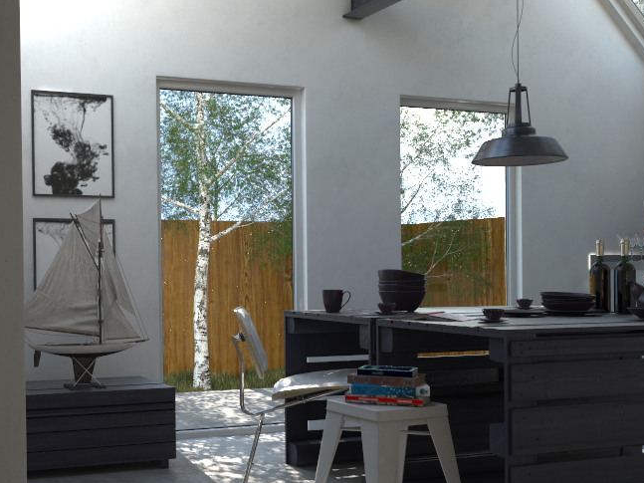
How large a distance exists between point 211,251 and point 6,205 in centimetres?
248

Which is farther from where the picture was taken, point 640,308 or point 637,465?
point 640,308

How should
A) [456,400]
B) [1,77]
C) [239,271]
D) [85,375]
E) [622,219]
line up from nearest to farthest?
[1,77], [456,400], [85,375], [239,271], [622,219]

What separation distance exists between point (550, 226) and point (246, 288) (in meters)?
2.34

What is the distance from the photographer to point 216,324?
5.24 meters

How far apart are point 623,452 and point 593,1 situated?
139 inches

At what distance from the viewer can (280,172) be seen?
217 inches

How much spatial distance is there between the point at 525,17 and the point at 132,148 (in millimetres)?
3022

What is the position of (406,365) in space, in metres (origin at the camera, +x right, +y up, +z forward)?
(0.35, -0.54, 3.90)

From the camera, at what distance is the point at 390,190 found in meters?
5.81

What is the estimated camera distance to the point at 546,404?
4156 millimetres

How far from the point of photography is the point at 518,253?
20.9 ft

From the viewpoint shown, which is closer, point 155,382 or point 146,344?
point 155,382

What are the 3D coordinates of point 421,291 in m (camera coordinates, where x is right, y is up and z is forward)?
(0.47, -0.25, 4.43)

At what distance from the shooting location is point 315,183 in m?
5.52

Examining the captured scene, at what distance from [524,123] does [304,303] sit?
1.77 m

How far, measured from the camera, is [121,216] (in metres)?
4.85

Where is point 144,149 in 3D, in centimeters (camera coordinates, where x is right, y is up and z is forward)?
(-100, 53, 494)

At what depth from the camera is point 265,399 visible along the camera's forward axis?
5392mm

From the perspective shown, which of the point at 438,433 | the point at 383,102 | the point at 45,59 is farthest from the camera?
the point at 383,102

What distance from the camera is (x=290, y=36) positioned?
5.46 m

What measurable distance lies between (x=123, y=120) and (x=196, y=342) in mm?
1377

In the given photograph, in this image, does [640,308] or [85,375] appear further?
[85,375]
